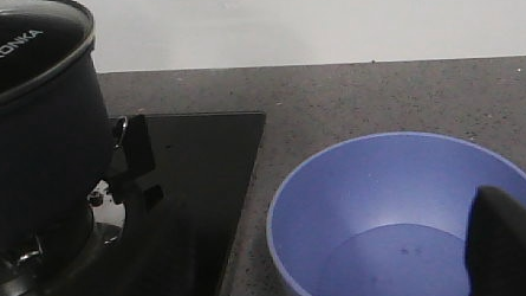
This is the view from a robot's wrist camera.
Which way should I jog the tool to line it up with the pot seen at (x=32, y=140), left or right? left
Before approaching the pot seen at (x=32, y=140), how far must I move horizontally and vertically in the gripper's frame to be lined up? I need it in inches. 6.1 inches to the left / 2.6 inches down
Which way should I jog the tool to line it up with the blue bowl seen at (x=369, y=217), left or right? right
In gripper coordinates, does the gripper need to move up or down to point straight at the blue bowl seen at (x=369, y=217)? down
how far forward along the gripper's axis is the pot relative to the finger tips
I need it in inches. 6.8 inches
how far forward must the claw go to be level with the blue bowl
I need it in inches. 8.9 inches
